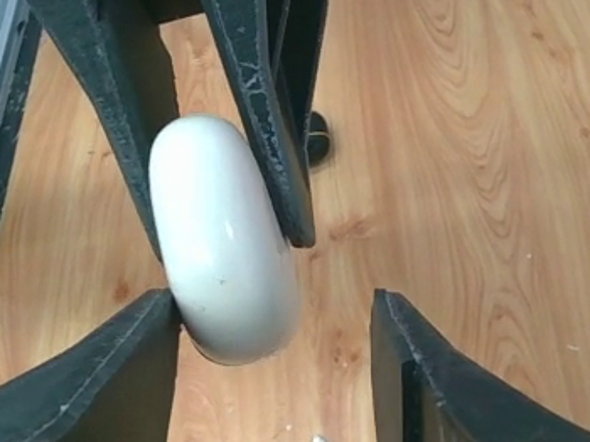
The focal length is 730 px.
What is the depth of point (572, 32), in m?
0.541
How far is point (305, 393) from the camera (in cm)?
45.0
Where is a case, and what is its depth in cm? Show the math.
Location: (221, 235)
Edge pixels: (171, 121), (266, 356)
Size in the image = sqrt((266 - 171)**2 + (356 - 121)**2) = 253 px
True size ~ 5.1 cm
Distance = focal length * true size / size in the image = 730 * 5.1 / 253 = 14.7 cm
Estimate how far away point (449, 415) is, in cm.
8.0
